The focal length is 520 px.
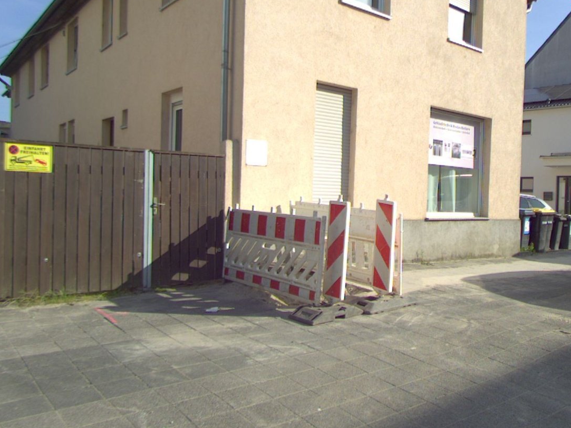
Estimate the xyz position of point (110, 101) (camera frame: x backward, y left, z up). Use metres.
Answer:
(-12.47, 3.98, 2.49)

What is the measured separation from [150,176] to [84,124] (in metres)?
8.25

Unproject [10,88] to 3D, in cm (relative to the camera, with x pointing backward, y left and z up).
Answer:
(-2386, 1181, 523)

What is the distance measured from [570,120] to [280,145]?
19.1 metres

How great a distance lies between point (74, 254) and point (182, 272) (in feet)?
4.44

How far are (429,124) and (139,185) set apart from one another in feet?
18.2

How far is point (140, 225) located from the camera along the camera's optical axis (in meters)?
6.79

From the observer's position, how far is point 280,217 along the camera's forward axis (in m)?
6.61

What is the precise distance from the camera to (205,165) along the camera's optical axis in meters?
7.27

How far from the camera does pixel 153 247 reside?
6.90m

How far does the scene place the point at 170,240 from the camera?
23.0ft

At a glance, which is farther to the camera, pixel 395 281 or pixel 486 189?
pixel 486 189

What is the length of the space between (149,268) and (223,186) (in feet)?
4.78

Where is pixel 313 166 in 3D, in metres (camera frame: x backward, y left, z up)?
(-8.31, -0.46, 0.73)

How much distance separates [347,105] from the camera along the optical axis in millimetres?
8743

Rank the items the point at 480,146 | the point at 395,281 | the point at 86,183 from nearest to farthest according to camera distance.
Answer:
the point at 86,183
the point at 395,281
the point at 480,146

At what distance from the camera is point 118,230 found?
6664mm

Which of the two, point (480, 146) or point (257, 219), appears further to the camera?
point (480, 146)

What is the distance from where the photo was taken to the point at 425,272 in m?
8.44

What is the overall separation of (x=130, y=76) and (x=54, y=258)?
6.11m

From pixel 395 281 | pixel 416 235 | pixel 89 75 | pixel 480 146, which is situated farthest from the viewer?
pixel 89 75

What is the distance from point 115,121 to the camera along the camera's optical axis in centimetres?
1219
